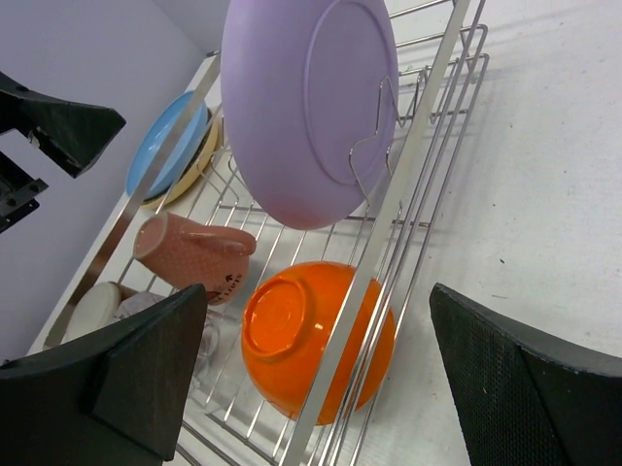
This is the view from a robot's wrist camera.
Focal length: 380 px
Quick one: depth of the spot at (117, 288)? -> 32.3 cm
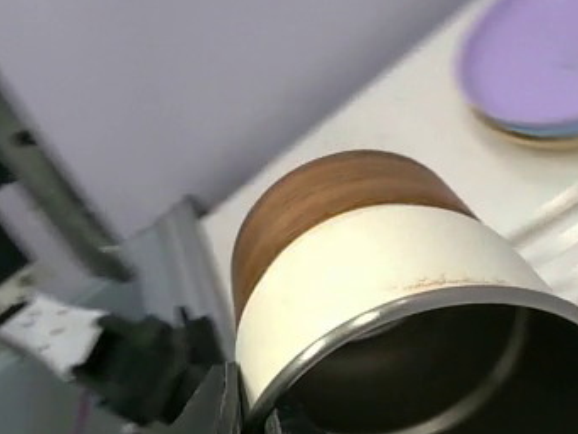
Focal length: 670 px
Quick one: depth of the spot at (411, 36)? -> 78.7 cm
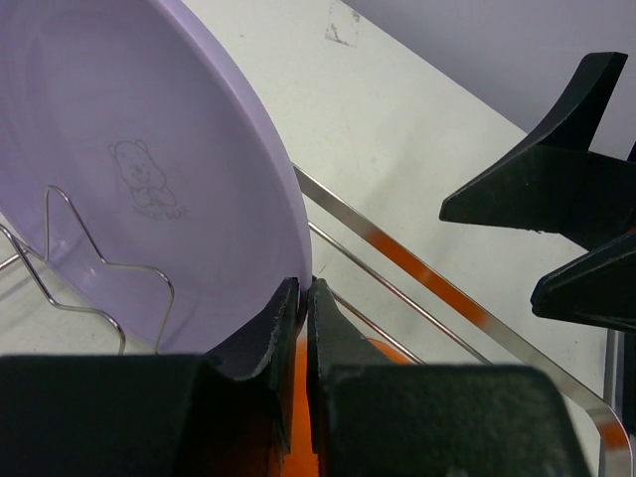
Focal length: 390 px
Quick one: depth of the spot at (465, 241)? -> 39.0 cm
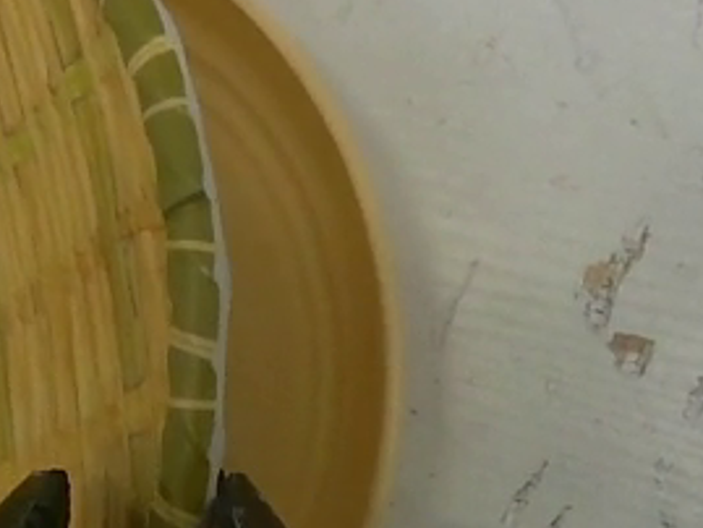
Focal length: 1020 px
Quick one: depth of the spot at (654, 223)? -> 19.9 cm
